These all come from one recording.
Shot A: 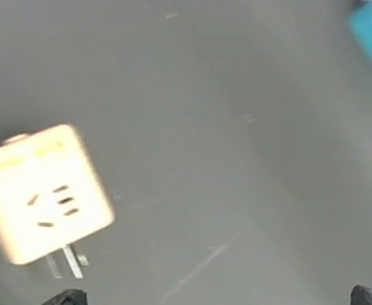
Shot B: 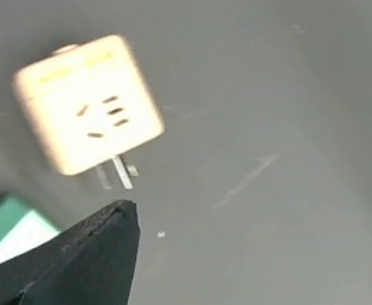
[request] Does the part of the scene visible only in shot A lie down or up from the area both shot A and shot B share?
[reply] Up
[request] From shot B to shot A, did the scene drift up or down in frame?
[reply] Down
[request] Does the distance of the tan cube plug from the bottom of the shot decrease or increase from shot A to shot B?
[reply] Increase
